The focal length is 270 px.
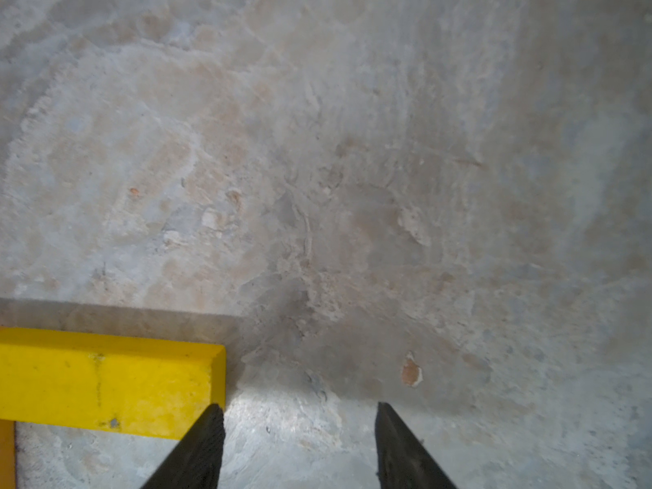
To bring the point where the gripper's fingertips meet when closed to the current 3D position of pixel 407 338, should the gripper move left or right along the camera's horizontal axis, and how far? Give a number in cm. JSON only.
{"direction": "right", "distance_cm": 4.1}

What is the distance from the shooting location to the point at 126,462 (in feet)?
0.351

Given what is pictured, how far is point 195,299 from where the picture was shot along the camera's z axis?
0.341 feet

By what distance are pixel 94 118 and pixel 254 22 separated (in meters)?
0.070

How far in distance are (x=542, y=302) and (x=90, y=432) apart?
7.58 inches

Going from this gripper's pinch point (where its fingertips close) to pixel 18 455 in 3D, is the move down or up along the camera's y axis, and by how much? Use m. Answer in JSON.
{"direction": "down", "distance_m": 0.035}

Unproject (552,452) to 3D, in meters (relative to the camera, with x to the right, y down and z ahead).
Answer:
(0.088, 0.077, 0.115)

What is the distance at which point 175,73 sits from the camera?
0.328 feet

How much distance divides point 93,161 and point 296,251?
0.286 ft

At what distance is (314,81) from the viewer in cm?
10.2

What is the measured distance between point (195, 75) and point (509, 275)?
0.136m

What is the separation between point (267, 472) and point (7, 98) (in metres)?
0.177

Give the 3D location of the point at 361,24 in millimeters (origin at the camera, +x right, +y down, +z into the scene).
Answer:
(11, -72, 102)

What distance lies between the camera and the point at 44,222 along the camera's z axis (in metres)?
0.100

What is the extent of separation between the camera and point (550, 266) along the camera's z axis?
0.110m

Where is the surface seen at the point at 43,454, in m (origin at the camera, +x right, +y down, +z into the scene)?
(-0.129, 0.089, 0.105)

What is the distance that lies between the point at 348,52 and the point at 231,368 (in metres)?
0.120

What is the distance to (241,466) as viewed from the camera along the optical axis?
10.9 cm

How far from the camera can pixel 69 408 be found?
0.089 m

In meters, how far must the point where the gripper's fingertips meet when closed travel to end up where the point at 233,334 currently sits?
0.037

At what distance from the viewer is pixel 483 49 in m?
0.105

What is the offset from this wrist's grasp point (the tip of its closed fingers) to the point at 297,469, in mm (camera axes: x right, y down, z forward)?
(-2, 33, 18)
